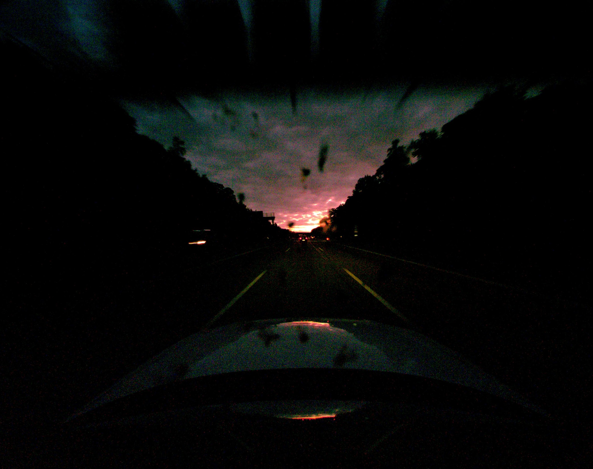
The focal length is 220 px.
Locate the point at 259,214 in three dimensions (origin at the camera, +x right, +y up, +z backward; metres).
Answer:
(-10.36, 4.78, -56.35)

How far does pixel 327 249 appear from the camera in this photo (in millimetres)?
21578

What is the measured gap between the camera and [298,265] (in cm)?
1089

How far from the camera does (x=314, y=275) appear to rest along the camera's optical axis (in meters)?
8.21

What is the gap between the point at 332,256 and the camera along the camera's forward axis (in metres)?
15.3

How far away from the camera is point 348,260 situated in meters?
12.7

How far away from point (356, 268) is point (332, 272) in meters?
1.43

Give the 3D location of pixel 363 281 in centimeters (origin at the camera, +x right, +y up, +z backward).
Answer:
(198, -150, -700)

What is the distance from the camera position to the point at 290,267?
1035 centimetres

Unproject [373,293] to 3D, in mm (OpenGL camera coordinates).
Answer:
(1825, -1496, -5597)

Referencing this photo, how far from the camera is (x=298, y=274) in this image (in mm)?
8410

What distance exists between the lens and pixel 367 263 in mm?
11024

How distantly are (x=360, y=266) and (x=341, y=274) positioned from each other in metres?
2.16

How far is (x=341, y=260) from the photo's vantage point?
41.4 ft
